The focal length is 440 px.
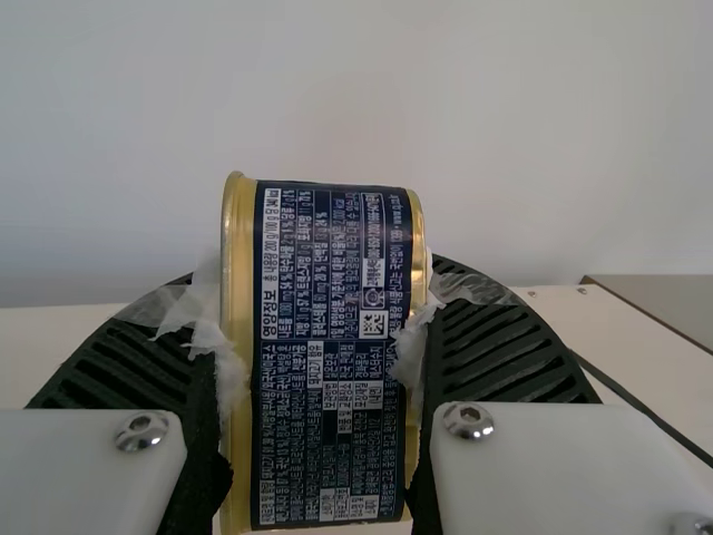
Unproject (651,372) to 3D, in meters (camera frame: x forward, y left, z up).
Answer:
(0.452, -0.310, -0.118)

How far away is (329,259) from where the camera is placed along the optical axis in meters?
0.101

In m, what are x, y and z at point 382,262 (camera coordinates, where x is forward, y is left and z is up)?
(0.103, -0.006, 0.000)

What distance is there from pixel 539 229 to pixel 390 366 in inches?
22.45

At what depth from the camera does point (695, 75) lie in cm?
57.4

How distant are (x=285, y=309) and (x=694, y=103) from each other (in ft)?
2.410

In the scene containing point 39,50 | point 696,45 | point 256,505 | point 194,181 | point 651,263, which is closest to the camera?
point 256,505

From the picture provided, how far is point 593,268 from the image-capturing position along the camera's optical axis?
699 mm

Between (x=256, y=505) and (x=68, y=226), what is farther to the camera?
(x=68, y=226)

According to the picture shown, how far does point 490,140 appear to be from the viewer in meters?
0.517

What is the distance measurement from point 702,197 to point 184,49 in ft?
2.549

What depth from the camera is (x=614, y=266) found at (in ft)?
2.339

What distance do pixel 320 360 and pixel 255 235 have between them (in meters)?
0.032

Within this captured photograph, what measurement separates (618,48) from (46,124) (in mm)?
610

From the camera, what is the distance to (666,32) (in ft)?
1.701

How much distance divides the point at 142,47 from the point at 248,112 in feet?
0.344

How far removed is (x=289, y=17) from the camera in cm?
39.9

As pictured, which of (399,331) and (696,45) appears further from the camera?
(696,45)

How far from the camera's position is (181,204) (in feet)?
1.490

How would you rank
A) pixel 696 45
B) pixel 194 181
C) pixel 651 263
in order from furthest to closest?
pixel 651 263
pixel 696 45
pixel 194 181

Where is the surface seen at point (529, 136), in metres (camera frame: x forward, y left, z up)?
(0.526, -0.210, 0.150)

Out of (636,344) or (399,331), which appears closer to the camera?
(399,331)

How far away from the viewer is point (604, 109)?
1.775ft
